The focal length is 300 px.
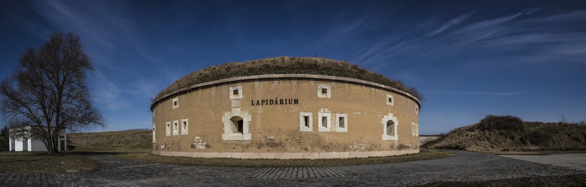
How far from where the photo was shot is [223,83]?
16.7m

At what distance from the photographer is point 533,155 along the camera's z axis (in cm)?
1891

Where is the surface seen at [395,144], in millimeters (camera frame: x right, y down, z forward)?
(6306, 3125, 18719)

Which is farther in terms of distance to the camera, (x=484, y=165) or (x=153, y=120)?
(x=153, y=120)

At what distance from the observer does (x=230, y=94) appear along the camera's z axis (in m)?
16.4

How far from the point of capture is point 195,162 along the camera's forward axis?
47.1 feet

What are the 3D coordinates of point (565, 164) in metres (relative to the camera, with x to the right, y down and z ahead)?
(10.59, 2.75, 11.84)

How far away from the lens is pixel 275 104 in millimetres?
15562

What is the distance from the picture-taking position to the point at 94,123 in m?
24.7

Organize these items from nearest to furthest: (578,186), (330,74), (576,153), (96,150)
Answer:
(578,186), (330,74), (576,153), (96,150)

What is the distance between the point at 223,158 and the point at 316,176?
318 inches

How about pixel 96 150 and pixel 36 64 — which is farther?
pixel 96 150

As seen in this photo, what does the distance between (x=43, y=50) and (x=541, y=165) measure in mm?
32134

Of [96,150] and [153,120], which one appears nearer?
[153,120]

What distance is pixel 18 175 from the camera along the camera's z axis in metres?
9.25

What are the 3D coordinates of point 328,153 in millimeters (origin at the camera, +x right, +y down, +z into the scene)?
(1777, 3020, 15336)

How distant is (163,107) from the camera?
21.3 metres

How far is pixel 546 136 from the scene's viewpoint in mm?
31531

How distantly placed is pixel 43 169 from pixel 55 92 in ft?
53.1

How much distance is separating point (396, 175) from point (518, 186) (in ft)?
10.5

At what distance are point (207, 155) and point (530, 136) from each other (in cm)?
3387

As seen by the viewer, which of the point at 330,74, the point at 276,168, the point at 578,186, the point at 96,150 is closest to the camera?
the point at 578,186

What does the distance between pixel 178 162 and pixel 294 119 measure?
5.98m
